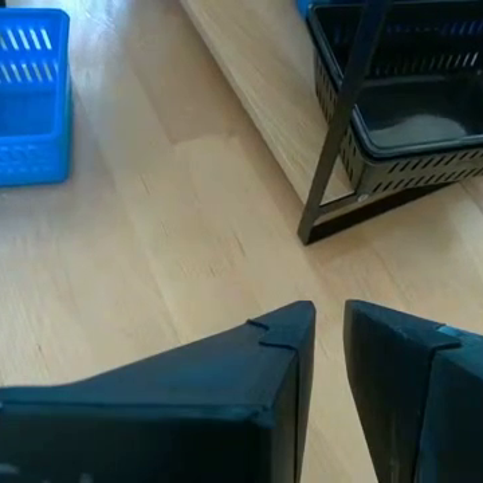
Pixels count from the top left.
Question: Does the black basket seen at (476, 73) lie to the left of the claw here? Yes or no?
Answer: No.

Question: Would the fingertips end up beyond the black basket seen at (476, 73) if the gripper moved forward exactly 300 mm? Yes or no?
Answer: Yes.

